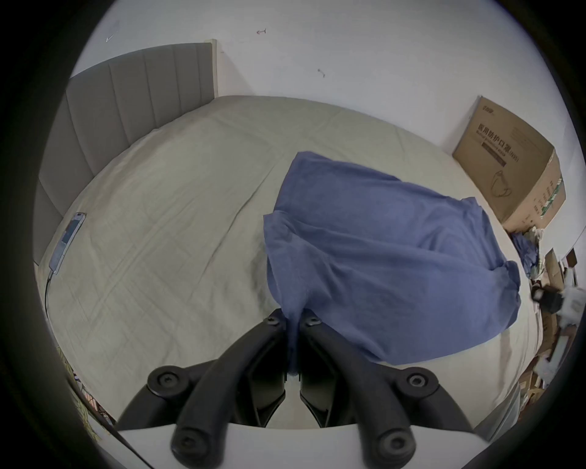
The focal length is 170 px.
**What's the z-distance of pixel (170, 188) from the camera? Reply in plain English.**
Pixel (170, 188) appears at a camera distance of 24.1 centimetres.

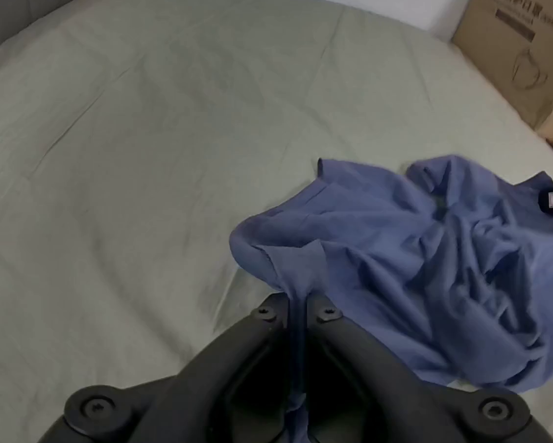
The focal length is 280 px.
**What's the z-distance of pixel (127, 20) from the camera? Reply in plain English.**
Pixel (127, 20) appears at a camera distance of 45.2 centimetres.

